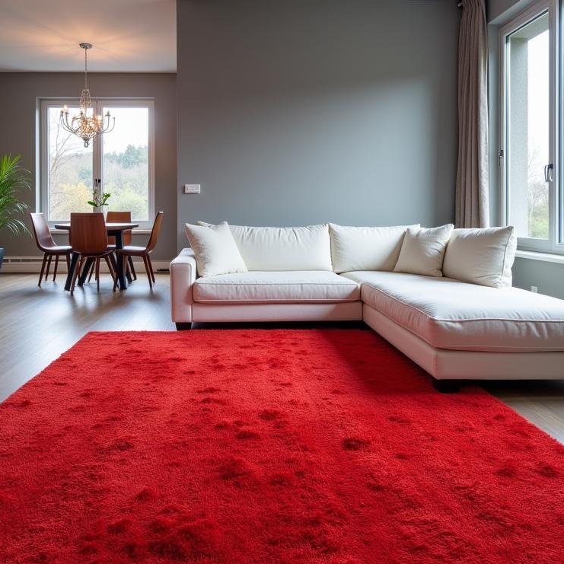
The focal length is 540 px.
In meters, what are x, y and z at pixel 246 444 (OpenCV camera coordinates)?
(-0.13, 0.57, 1.93)

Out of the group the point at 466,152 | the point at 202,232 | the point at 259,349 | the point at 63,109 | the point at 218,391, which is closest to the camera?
the point at 218,391

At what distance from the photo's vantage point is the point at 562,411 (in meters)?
2.37

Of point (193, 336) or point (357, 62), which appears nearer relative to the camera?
point (193, 336)

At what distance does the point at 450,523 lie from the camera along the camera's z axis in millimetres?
1431

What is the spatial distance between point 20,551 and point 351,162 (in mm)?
4649

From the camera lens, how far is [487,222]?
4.92 m

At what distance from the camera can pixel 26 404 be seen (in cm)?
230

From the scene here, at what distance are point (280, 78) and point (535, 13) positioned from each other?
89.0 inches

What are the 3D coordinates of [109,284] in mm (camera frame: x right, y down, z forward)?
(-2170, 25, 6730)

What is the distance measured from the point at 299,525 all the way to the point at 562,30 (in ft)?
13.8

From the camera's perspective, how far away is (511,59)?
4873 millimetres

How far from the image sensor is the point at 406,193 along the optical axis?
5.40 metres

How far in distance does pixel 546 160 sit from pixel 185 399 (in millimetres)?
3448

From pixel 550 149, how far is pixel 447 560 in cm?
371

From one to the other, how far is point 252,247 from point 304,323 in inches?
31.1

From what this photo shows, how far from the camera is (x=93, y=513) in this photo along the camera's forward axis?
1.45m

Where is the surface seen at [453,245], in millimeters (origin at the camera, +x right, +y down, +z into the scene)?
(1247, -270, 3960)

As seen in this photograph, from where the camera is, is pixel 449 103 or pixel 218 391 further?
pixel 449 103

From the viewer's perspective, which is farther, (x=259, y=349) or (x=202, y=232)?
(x=202, y=232)

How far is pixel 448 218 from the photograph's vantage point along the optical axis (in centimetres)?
544

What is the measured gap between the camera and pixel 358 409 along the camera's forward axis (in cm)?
231

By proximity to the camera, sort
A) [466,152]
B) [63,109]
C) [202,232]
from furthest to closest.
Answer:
1. [63,109]
2. [466,152]
3. [202,232]
